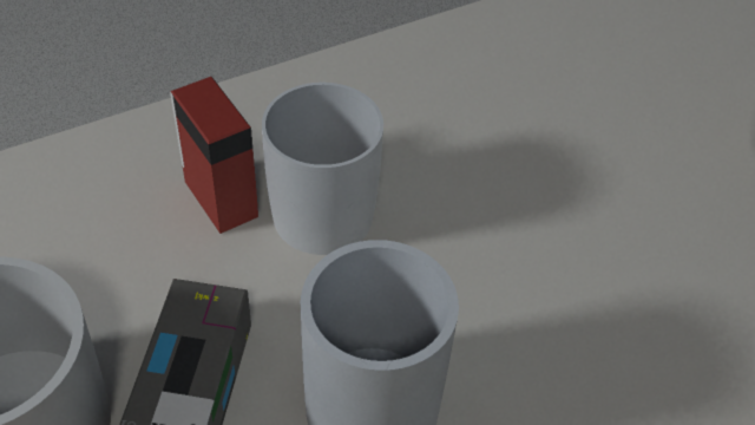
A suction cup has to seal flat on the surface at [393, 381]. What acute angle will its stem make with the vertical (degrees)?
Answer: 90 deg
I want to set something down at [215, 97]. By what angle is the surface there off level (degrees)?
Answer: 0 deg
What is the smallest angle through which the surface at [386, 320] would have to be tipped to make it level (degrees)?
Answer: 89 deg
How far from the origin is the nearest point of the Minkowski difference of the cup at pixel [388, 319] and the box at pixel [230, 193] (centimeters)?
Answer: 8.0 centimetres
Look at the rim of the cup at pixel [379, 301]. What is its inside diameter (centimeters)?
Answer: 4.5 centimetres
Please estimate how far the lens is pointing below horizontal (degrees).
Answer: 49 deg
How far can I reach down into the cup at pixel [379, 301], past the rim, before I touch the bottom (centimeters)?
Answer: 6.3 centimetres
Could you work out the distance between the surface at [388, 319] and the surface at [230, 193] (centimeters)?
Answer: 9.2 centimetres
